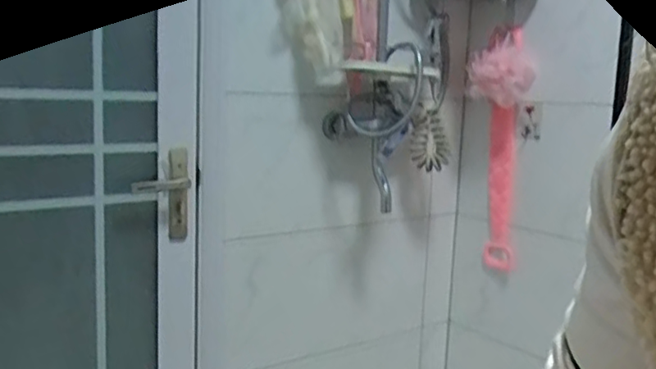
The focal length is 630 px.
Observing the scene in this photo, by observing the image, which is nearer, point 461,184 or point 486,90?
point 486,90

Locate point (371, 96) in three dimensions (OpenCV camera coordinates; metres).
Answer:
(0.094, -0.192, 1.360)

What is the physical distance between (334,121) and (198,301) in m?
0.46

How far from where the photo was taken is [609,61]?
1.43 meters

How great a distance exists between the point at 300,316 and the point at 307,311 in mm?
20

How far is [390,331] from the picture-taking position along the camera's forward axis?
5.347 ft

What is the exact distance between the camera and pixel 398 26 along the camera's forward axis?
136.5 cm

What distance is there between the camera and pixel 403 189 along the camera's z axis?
1537 millimetres

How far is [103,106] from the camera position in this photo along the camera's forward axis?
108.3cm

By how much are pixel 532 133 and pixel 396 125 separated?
0.35 metres

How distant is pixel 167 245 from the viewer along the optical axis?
119.5 centimetres

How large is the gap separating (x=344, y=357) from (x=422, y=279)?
11.35 inches

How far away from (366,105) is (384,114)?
0.04 m

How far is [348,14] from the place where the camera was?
128.0 centimetres

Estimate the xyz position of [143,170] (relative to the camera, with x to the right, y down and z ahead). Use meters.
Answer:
(-0.390, -0.029, 1.318)

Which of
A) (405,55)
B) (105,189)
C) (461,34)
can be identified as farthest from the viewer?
(461,34)

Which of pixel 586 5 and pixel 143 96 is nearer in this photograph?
pixel 143 96

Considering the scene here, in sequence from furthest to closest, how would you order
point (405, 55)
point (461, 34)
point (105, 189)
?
point (461, 34) > point (405, 55) > point (105, 189)

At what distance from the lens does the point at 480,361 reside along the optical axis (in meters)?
1.82

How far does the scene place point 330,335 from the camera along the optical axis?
1518mm

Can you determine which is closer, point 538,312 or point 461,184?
point 538,312

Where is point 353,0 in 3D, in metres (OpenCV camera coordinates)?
(0.051, -0.378, 1.284)

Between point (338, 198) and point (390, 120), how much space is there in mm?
218
